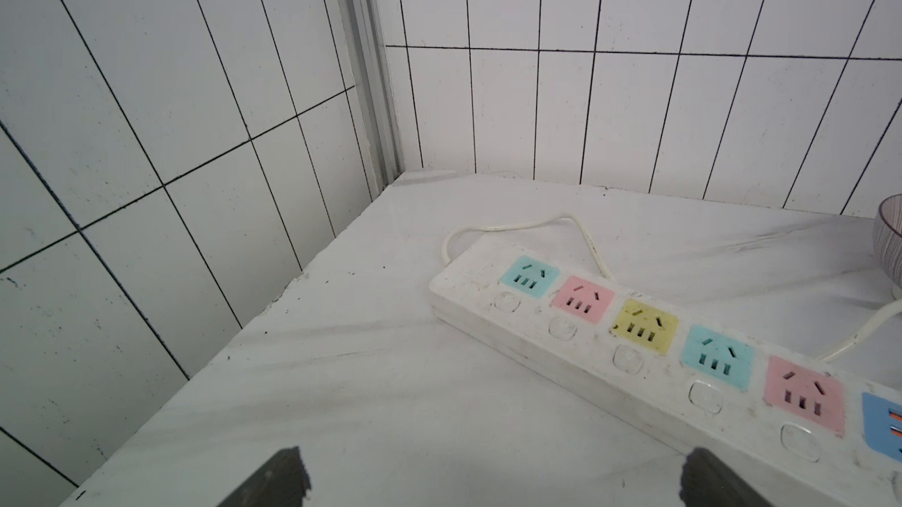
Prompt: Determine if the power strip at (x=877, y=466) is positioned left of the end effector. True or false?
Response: False.

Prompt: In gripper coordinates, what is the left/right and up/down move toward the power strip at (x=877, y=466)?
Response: 177 mm right, then 72 mm down.

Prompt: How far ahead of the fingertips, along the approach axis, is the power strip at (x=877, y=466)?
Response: Approx. 50 mm.

